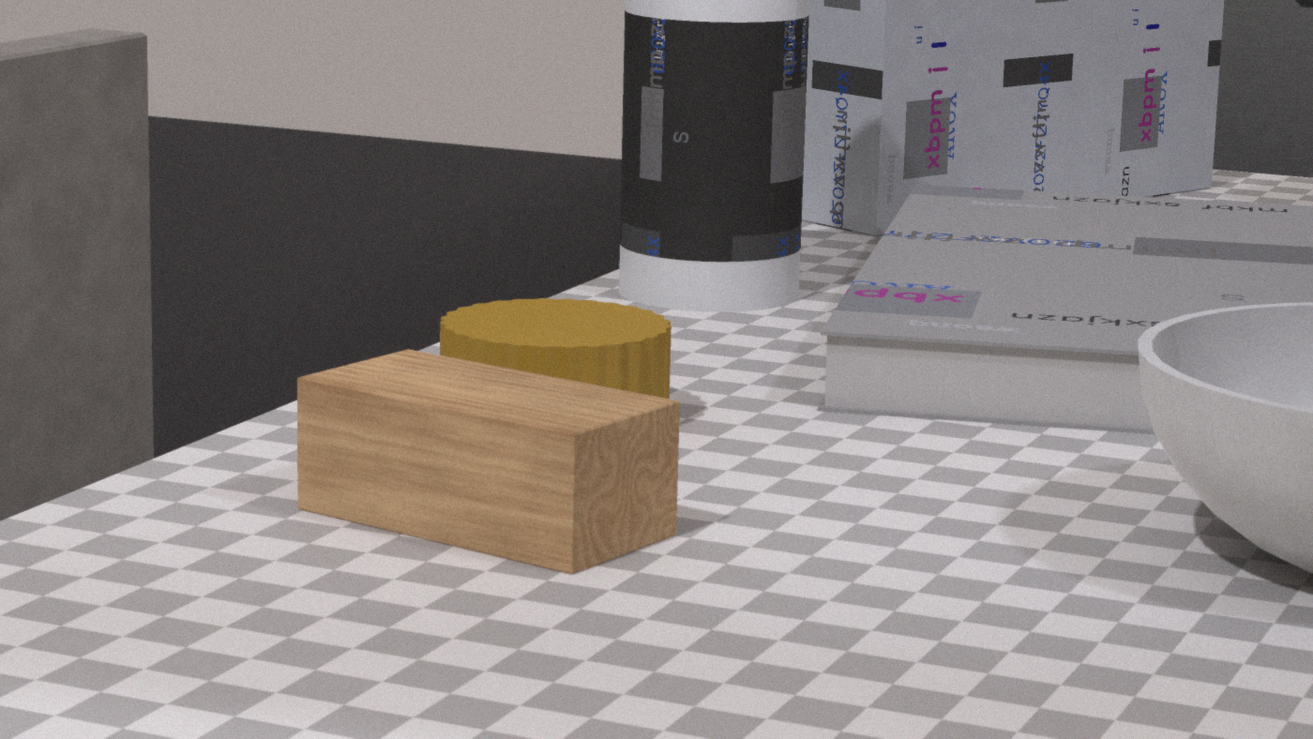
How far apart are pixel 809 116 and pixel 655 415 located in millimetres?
399

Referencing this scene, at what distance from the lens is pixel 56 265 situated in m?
3.13

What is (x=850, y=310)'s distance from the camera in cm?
75.4

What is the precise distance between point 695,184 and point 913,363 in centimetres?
13.6

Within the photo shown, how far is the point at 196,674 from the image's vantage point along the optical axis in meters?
0.53

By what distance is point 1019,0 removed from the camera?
3.281ft

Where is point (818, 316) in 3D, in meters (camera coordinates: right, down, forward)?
(0.048, -0.016, 0.847)

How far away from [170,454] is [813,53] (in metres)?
0.37

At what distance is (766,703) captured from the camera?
0.52 meters

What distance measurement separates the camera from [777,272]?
0.86 metres

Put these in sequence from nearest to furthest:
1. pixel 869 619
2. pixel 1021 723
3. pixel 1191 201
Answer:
pixel 1021 723 → pixel 869 619 → pixel 1191 201

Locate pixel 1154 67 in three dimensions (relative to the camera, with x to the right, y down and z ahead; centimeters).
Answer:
(18.3, -11.1, 105.6)

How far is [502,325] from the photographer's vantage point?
0.71 metres

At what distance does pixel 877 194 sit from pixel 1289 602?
0.41 metres

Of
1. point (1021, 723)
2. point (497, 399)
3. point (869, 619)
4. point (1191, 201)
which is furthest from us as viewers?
point (1191, 201)

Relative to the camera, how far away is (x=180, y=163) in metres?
5.71

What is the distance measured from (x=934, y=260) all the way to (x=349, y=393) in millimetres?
256

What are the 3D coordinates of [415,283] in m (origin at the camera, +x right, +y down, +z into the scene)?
(-0.385, -0.137, 4.607)

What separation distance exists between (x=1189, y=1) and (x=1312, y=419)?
0.53 meters

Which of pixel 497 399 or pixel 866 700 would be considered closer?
pixel 866 700

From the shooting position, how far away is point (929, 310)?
75.6 cm

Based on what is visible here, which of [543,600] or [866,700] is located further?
[543,600]

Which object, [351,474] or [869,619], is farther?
[351,474]
